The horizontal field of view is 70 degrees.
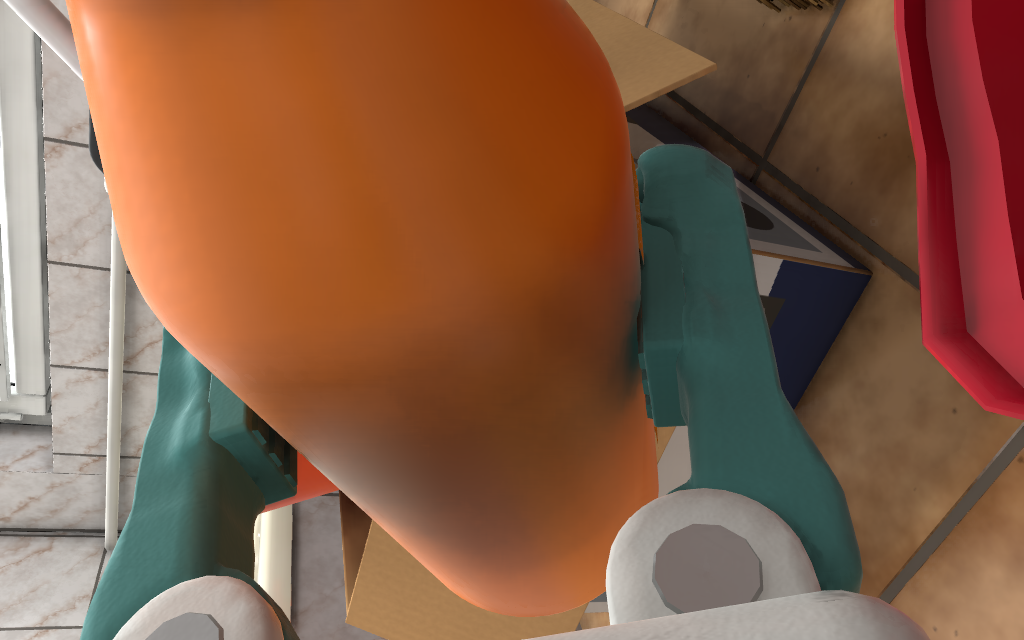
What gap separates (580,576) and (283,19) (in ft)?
0.358

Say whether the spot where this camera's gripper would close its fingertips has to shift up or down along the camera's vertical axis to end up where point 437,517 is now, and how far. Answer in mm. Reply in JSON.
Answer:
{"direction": "down", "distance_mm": 37}

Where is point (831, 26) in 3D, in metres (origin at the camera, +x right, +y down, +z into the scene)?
(0.262, -0.241, 0.600)

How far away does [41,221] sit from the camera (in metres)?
1.250

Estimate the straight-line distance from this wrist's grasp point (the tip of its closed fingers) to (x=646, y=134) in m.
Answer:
0.640

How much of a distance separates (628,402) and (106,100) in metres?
0.070

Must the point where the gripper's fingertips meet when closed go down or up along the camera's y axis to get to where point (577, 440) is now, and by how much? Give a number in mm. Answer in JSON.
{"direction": "down", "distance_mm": 26}

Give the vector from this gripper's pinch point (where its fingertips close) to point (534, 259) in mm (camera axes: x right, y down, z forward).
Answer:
(12, 6, -58)

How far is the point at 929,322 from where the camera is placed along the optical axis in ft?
0.558

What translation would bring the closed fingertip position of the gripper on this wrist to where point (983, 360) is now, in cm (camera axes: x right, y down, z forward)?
(11.5, 2.0, 4.1)

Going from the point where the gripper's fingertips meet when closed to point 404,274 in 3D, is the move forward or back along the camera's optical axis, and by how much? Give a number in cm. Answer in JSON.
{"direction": "back", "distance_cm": 6.3}

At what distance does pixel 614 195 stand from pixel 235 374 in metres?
0.040

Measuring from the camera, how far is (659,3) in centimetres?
87.2

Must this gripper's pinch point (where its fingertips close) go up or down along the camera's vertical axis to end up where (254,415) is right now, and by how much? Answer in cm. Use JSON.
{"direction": "down", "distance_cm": 2.3}

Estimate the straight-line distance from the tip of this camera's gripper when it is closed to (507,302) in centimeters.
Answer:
5.9

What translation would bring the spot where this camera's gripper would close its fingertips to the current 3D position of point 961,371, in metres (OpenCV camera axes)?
(0.109, 0.022, 0.039)

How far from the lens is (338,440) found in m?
0.077

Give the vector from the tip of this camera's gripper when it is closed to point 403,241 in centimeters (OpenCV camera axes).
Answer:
(0.1, 0.5, -6.4)

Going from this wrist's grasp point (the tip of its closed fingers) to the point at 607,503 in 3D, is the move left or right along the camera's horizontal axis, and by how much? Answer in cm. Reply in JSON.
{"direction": "right", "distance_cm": 2.5}

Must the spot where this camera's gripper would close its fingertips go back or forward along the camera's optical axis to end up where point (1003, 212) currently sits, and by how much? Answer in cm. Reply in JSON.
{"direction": "forward", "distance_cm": 4.7}
